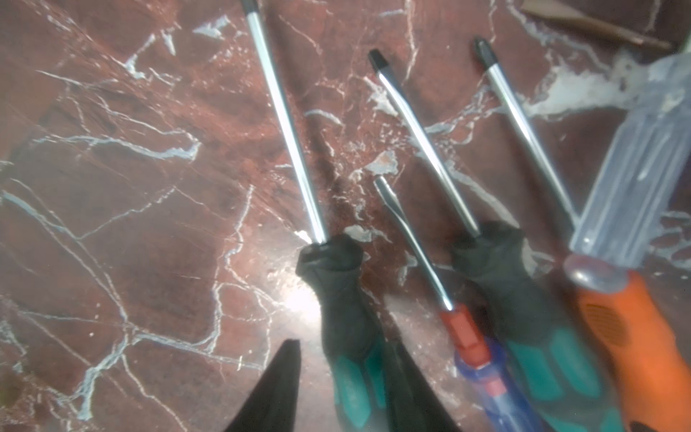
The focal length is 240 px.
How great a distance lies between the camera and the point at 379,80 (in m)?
0.101

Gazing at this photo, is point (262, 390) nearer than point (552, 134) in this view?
Yes

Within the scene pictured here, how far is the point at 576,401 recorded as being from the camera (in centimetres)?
8.5

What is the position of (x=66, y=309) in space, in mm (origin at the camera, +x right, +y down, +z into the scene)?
(-161, 53, 143)

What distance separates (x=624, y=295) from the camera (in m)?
0.086

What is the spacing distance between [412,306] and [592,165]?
92 millimetres

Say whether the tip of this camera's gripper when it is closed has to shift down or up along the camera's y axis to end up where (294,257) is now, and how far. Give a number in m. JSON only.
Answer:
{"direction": "up", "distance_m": 0.030}

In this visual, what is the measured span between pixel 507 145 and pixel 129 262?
19.3 cm

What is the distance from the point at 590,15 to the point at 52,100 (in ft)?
0.780

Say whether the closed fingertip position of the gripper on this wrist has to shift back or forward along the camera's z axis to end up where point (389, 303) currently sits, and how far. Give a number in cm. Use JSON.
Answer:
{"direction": "forward", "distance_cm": 2.3}

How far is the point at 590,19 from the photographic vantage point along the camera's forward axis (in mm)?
89

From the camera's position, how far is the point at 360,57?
10.1 cm

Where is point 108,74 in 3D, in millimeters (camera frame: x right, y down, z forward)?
(-110, -61, 115)

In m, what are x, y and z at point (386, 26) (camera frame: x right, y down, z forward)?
(0.019, -0.070, 0.097)

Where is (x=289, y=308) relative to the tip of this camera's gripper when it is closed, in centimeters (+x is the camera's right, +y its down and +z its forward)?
(-2.7, -0.5, 3.0)

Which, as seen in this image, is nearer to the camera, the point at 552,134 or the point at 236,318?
the point at 552,134

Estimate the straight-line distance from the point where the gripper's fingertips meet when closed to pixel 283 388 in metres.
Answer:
0.029

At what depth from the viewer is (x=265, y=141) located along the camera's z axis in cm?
11.1

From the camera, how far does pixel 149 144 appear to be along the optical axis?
11.8 cm

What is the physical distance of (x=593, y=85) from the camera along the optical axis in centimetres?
9.3

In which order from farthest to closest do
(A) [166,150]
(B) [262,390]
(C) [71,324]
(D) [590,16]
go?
(C) [71,324], (A) [166,150], (D) [590,16], (B) [262,390]

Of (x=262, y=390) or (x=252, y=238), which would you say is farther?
(x=252, y=238)

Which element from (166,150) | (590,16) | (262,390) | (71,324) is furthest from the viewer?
(71,324)

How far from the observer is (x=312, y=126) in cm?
10.8

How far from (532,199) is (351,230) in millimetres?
78

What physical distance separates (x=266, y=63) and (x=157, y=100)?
0.191 ft

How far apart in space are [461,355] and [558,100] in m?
0.105
